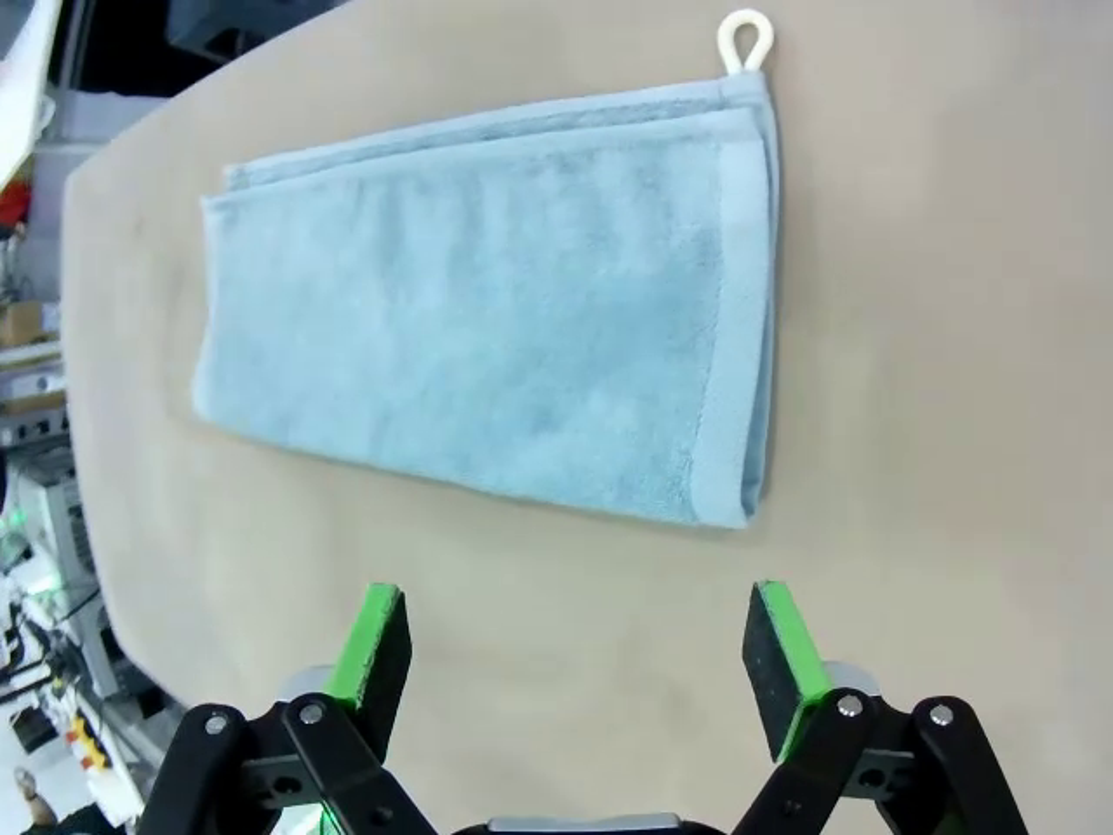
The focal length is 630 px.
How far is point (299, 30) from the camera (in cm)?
31.4
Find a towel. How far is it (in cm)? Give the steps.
Pixel: (503, 376)
Edge pixels: (477, 488), (499, 110)
Size in pixels = √((499 - 477)² + (488 - 110)²) = 379 px
True size ≈ 17.9 cm
Distance = focal length · true size / size in pixels = 630 · 17.9 / 379 = 29.8 cm
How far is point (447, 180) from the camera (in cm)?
27.9
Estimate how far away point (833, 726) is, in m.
0.087
